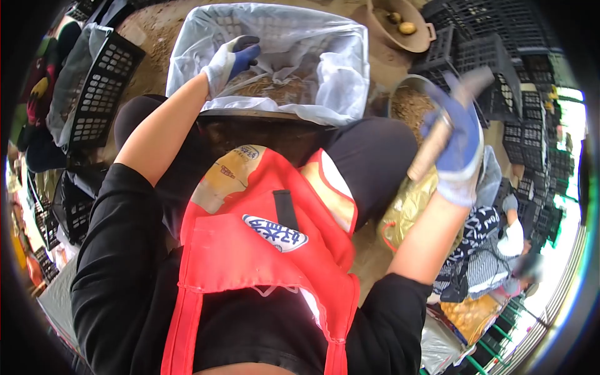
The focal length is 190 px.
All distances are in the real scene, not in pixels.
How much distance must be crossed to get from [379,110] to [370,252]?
701 millimetres

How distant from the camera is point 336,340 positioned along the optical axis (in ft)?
0.47

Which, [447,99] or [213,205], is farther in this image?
[213,205]

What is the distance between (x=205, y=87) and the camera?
0.27 m

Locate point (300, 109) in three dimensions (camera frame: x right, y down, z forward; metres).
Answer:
(0.002, -0.178, 0.449)

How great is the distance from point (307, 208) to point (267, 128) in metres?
0.41

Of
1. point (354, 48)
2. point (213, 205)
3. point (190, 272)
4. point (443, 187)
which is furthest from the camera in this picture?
point (354, 48)

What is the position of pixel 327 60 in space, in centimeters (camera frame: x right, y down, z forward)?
(8.0, -35.0, 47.0)

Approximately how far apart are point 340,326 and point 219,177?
33.5cm

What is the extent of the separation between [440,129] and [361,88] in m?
0.28

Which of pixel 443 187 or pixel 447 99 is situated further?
pixel 443 187

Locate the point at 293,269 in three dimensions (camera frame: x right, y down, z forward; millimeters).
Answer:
(-6, 85, 175)

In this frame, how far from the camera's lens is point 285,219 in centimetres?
32.2

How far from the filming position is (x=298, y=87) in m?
0.67

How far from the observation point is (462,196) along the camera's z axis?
182 mm

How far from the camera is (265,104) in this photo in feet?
1.48

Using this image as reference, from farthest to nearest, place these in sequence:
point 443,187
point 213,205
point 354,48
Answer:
point 354,48, point 213,205, point 443,187

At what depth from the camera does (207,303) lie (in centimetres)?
16.1

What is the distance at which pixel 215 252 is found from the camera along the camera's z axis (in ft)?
0.66

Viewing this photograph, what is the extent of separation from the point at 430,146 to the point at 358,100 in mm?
274

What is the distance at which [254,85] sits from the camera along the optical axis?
2.081 feet

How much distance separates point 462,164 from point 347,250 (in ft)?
0.94
